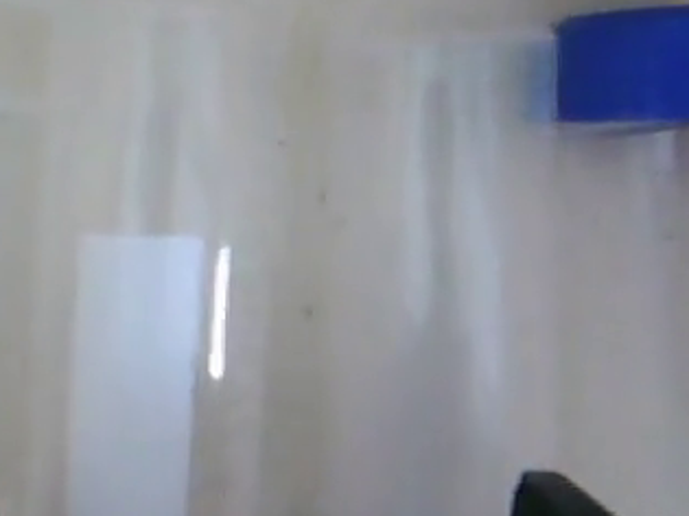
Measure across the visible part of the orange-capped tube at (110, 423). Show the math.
Physical size: about 3.2 cm
Endpoints: (29, 421), (261, 429)
Apparent size = sqrt((261 - 29)^2 + (429 - 421)^2) = 232 px
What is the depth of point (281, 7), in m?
0.14
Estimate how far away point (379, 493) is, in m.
0.15
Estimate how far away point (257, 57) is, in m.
0.14
